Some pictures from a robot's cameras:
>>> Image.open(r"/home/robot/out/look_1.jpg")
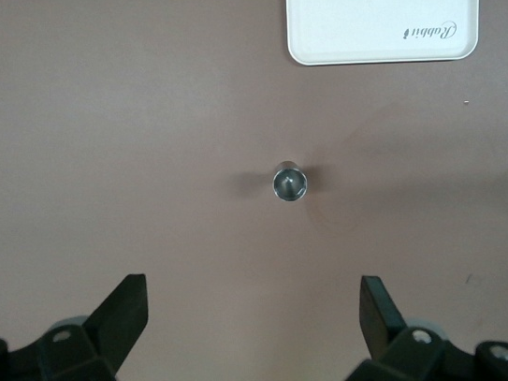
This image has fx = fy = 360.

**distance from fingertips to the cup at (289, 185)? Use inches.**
About 13.6 inches.

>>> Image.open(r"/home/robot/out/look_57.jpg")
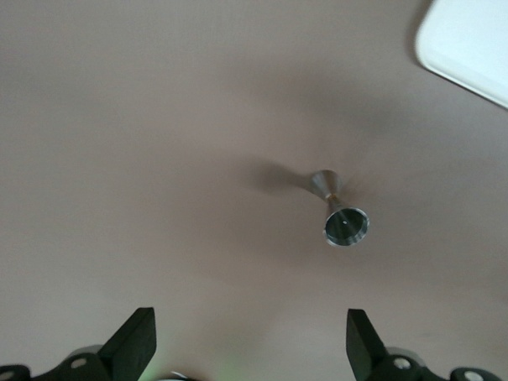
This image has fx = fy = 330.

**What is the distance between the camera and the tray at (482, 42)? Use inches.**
About 14.4 inches.

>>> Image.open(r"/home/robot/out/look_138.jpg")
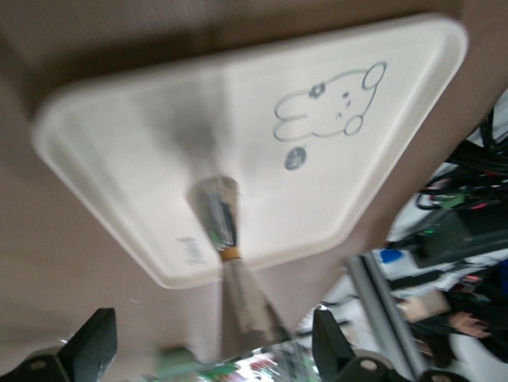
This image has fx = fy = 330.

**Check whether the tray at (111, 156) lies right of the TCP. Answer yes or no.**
No.

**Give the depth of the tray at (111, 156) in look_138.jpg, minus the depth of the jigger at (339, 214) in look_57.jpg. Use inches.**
-5.8 inches.

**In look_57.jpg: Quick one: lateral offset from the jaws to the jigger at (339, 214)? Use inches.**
3.2 inches right.

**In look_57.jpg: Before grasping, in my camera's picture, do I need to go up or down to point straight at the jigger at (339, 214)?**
Up.

